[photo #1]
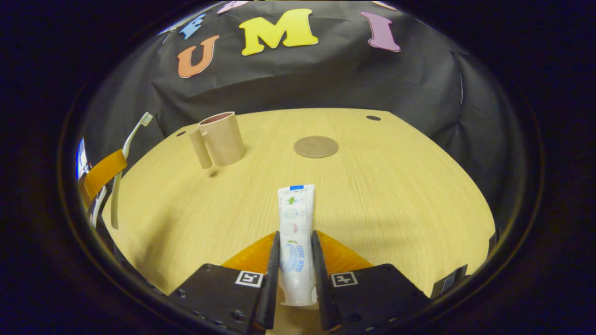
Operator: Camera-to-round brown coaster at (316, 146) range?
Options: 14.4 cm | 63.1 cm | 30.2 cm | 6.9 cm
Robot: 30.2 cm
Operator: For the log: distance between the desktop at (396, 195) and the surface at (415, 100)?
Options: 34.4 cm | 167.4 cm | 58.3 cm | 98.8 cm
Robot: 58.3 cm
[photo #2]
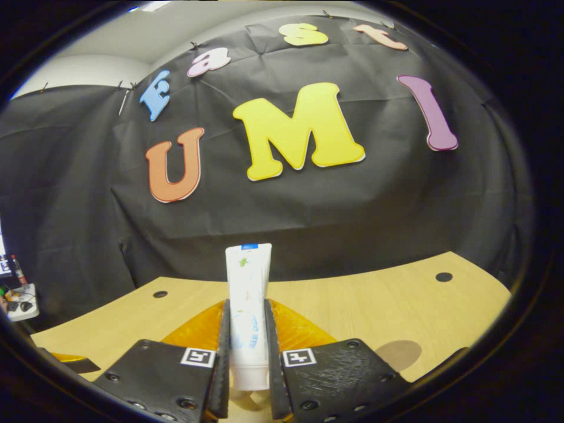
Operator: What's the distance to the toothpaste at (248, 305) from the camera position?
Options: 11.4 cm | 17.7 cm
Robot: 11.4 cm
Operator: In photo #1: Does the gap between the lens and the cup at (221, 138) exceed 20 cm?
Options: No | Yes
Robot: Yes
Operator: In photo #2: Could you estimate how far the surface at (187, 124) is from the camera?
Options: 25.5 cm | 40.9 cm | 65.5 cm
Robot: 65.5 cm
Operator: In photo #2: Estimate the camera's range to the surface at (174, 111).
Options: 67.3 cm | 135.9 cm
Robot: 67.3 cm
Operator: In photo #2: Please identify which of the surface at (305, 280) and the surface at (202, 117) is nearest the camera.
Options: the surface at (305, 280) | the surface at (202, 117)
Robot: the surface at (305, 280)
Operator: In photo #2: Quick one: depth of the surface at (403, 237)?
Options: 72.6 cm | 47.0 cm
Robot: 47.0 cm
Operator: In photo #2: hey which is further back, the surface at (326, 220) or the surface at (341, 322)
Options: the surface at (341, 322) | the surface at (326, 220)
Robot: the surface at (326, 220)
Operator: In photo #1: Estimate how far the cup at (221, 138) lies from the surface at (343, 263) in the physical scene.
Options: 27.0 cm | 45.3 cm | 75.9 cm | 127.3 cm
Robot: 27.0 cm
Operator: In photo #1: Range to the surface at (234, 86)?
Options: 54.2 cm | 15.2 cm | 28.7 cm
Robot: 54.2 cm
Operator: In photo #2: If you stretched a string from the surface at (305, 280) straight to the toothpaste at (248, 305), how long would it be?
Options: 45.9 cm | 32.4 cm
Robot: 45.9 cm
